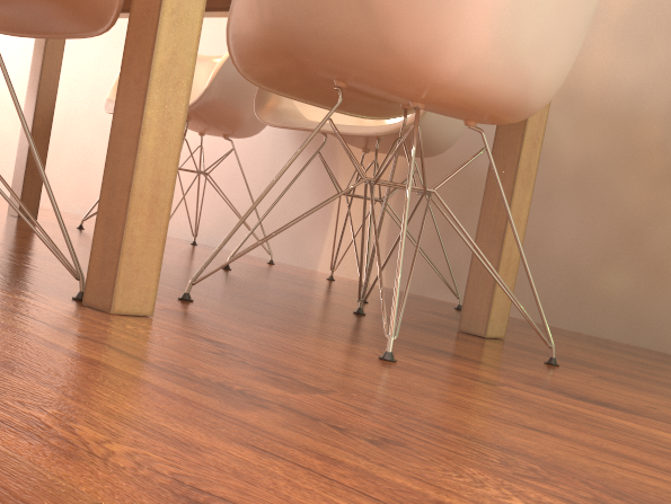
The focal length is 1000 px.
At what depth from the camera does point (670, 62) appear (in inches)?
107

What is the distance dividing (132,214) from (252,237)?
2376 mm

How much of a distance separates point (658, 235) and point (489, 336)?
817 millimetres

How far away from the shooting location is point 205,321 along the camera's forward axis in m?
1.54

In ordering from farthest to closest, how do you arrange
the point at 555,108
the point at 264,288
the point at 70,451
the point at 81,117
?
the point at 81,117 → the point at 555,108 → the point at 264,288 → the point at 70,451

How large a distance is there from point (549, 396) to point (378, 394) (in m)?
0.35

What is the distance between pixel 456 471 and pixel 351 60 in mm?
962

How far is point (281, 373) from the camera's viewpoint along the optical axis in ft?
3.87

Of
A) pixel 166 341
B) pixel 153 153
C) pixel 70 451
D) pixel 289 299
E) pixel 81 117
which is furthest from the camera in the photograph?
pixel 81 117

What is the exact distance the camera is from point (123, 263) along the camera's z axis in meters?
1.43

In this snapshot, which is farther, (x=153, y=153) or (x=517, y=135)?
(x=517, y=135)

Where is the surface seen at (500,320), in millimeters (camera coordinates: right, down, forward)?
(357, 149, 2150)

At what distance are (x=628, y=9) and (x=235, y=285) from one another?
141 cm

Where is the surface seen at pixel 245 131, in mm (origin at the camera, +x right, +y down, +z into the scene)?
(-308, -411, 3425)

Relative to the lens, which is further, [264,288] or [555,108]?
[555,108]

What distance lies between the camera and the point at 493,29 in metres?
1.55

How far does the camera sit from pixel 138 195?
143 centimetres

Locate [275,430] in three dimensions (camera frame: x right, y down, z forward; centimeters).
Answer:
(-5, 16, 87)

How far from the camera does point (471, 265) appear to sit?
2.16m

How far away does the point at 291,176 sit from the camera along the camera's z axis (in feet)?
12.1

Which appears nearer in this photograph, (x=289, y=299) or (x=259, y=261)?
(x=289, y=299)

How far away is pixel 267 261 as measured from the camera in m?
3.62

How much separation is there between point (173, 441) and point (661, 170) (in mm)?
2220
